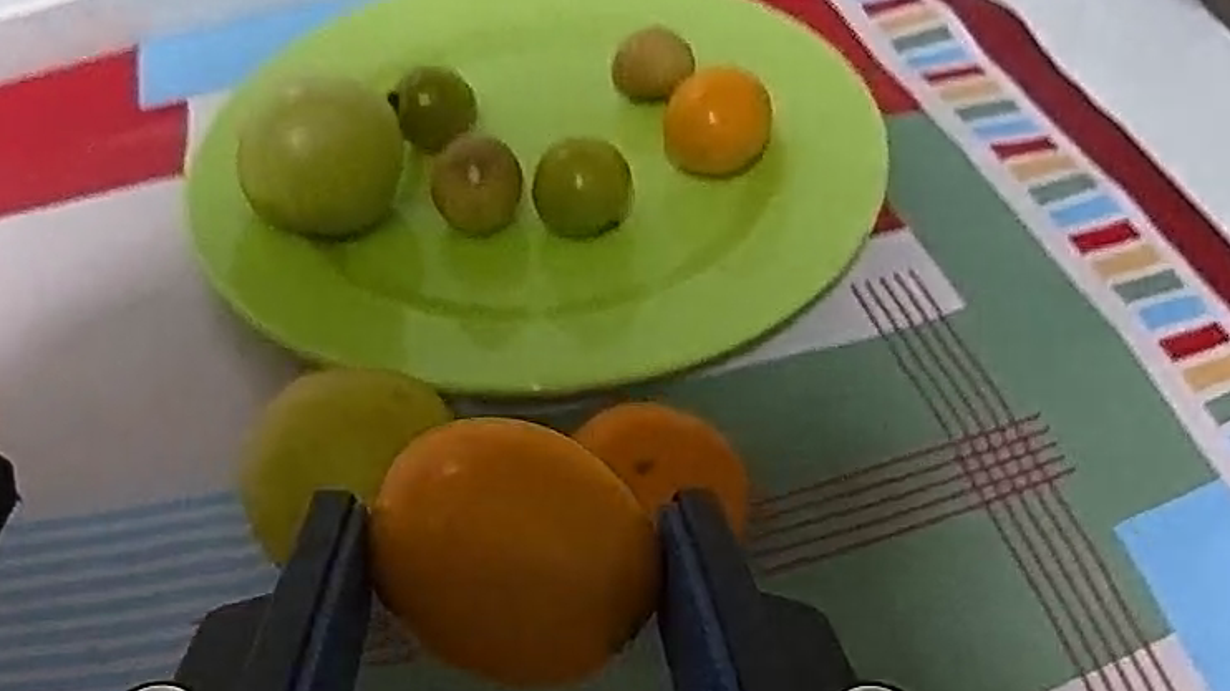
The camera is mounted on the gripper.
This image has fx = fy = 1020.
(1) Would turning the camera left reduce the error in centring the large green fruit near (320, 156)?
Solution: Yes
(2) If the large green fruit near (320, 156) must leave the photo by the nearest side, which way does it travel, right or left?
Solution: Left
(3) Turning the image 90 degrees clockwise, in which half would the patterned cloth near (1079, 430) land, top or bottom?
Solution: Bottom
(4) Would shoving the patterned cloth near (1079, 430) rightward bring it closer to the middle of the picture?
Solution: No
(5) If a grayscale depth render shows close things white and distant things black, which would be blacker, the smoother orange near (516, 549) or the large green fruit near (320, 156)?
Solution: The large green fruit
(6) Going from the bottom of the image toward the top, which do you get to later: the smoother orange near (516, 549) or the large green fruit near (320, 156)?
Solution: The large green fruit
